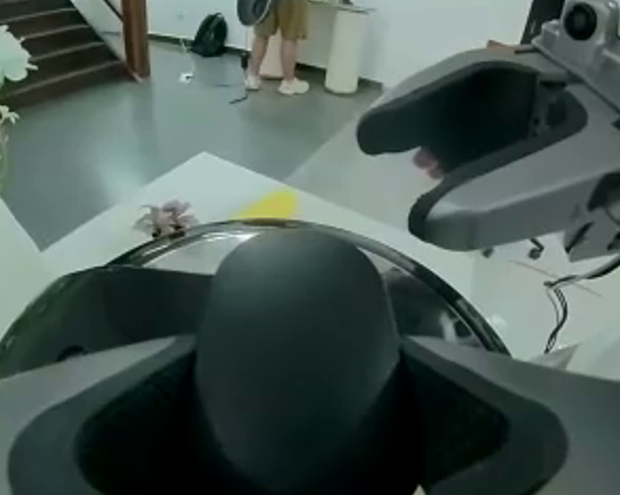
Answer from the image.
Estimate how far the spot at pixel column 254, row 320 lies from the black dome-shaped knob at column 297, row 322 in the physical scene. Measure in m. 0.013 metres
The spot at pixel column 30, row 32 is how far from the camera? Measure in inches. 65.8 inches
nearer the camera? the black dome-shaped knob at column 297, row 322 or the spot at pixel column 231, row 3 the black dome-shaped knob at column 297, row 322
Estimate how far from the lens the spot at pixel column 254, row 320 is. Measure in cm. 10.1 centimetres
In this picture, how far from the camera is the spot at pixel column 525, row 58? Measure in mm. 135 millimetres
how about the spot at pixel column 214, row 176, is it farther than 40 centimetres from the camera yes
